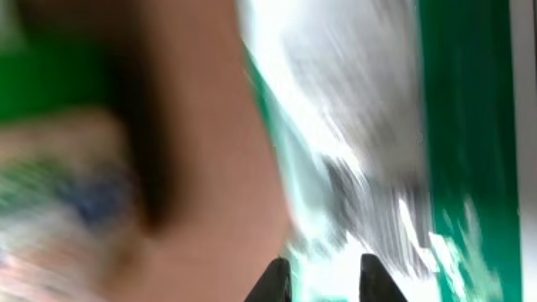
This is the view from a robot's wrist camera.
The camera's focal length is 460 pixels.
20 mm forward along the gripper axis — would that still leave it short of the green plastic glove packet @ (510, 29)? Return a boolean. true
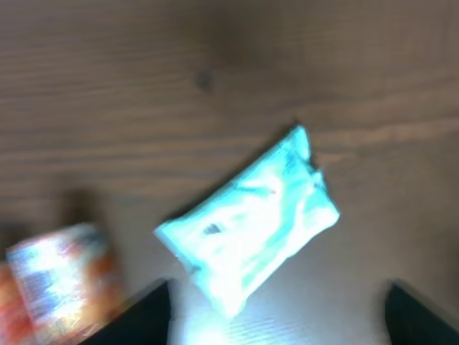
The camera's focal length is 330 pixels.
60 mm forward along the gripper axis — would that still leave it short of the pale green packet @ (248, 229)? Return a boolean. true
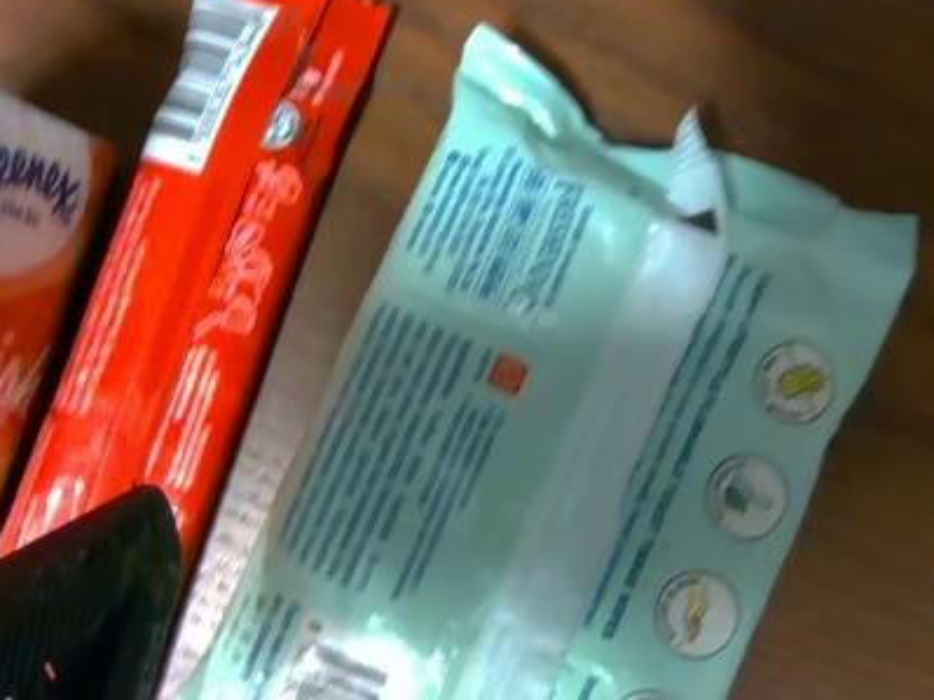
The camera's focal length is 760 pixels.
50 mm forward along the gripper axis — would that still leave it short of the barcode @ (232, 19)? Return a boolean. true
